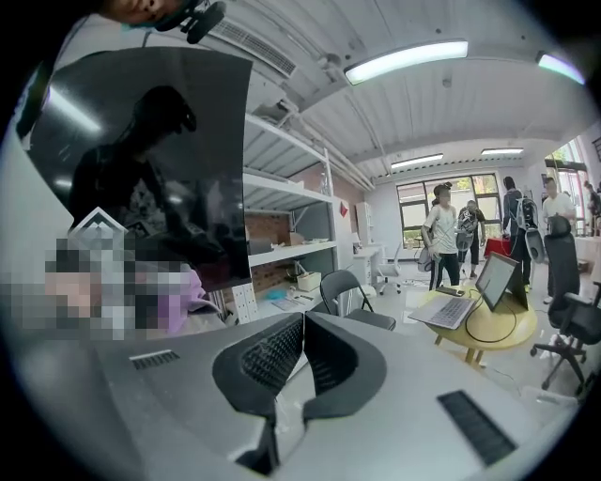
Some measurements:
What's the z-distance of the purple cloth at (x=183, y=305) from the camera?
A) 0.1 feet
B) 0.2 feet
C) 0.5 feet
D) 0.3 feet
C
Is pixel (x=285, y=131) nearer the camera than pixel (x=405, y=186), or is it the reverse?
A) pixel (x=285, y=131)
B) pixel (x=405, y=186)
A
I wonder if pixel (x=315, y=132) is further away from the camera than pixel (x=269, y=181).
A) Yes
B) No
A
